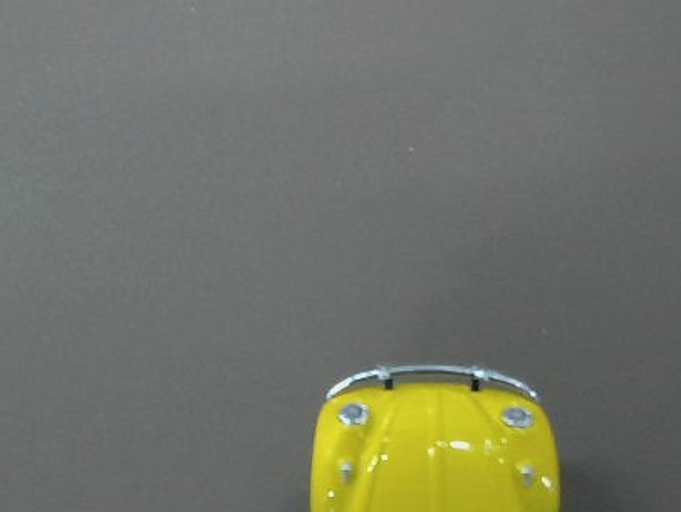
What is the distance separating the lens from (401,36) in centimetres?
22.4

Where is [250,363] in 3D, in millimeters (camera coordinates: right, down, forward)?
(-23, 28, 200)

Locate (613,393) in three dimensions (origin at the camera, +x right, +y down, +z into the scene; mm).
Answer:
(69, 35, 195)

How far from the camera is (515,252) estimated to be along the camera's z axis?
20.6cm

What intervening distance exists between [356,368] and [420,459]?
0.203 ft

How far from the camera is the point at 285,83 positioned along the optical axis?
0.725 feet

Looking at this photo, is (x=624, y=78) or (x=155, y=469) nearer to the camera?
(x=155, y=469)

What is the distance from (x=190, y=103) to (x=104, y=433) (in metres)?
0.092

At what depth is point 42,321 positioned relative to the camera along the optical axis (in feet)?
0.672

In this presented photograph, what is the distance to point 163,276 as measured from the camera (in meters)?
0.207

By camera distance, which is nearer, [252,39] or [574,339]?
[574,339]

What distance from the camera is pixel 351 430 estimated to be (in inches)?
5.80

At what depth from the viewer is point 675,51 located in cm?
22.0

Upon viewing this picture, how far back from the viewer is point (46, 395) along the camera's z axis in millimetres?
200

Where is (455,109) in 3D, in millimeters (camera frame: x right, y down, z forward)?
(32, -41, 217)

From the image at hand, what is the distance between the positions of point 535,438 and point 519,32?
0.126 metres

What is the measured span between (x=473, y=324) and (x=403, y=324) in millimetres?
18

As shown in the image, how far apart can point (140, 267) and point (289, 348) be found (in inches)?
1.78

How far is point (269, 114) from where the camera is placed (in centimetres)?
21.9

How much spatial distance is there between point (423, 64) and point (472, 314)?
7.3 cm

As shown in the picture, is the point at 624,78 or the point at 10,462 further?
the point at 624,78
